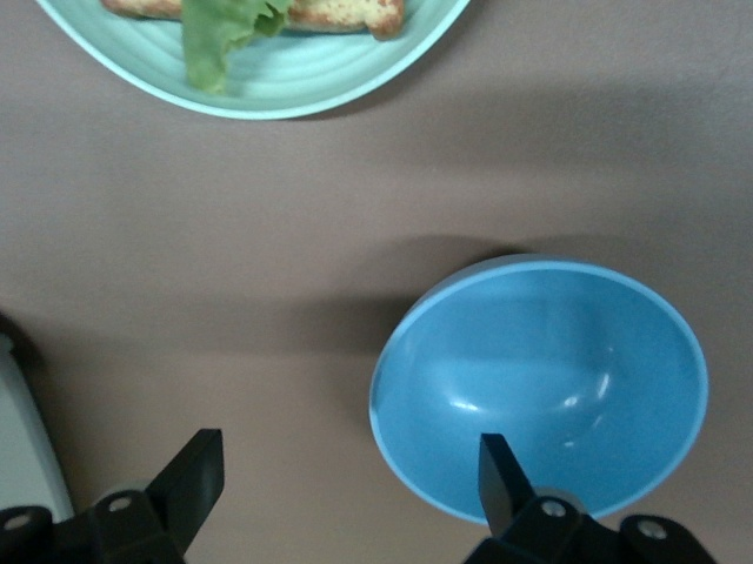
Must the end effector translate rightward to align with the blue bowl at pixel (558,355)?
Yes.

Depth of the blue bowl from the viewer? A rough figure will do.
It's about 236 mm away.

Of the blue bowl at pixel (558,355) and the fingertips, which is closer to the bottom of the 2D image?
The fingertips are closer to the bottom edge than the blue bowl at pixel (558,355).

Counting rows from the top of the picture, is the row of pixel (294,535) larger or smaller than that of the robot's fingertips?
The row number is larger for pixel (294,535).

